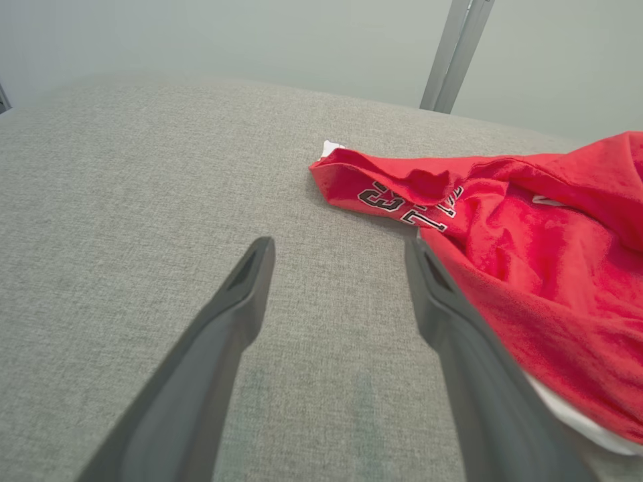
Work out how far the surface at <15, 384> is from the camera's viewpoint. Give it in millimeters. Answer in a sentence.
The surface at <15, 384> has a depth from the camera of 137 millimeters.

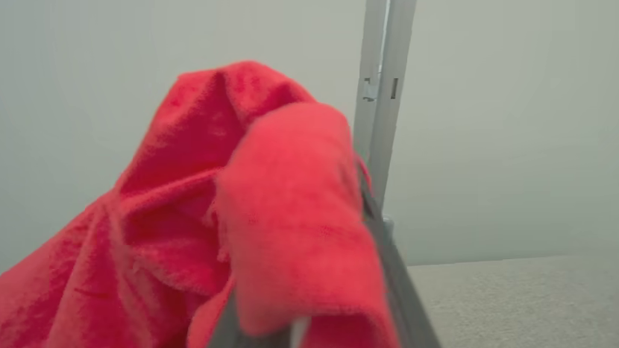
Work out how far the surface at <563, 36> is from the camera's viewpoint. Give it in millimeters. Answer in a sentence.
The surface at <563, 36> has a depth from the camera of 572 millimeters.

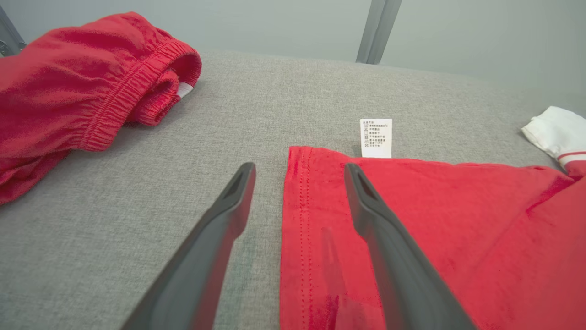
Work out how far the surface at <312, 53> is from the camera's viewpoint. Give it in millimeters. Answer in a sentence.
The surface at <312, 53> has a depth from the camera of 623 millimeters.

